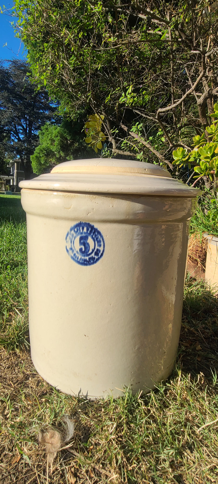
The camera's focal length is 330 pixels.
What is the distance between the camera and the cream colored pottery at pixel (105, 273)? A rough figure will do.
61 cm
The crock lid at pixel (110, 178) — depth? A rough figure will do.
59 cm
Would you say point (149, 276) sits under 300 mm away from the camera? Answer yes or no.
No
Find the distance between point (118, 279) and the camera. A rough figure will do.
61 cm
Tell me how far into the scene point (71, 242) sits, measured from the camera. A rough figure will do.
61 cm
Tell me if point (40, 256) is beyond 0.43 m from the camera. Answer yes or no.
Yes
